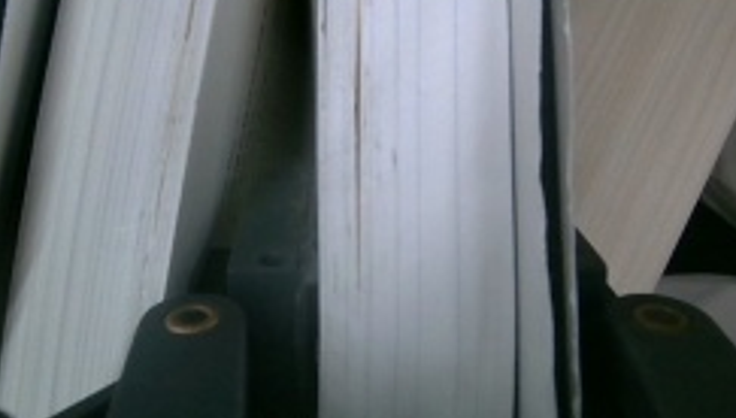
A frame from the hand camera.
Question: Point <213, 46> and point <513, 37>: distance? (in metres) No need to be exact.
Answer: Best guess: 0.04 m.

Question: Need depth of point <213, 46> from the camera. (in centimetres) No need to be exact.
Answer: Its depth is about 9 cm.

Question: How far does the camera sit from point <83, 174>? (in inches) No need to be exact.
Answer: It's 3 in away.

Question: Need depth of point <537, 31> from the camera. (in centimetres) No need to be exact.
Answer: The depth is 8 cm.

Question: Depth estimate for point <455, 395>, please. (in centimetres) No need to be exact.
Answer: That's 8 cm.

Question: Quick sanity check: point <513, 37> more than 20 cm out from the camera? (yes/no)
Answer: No.

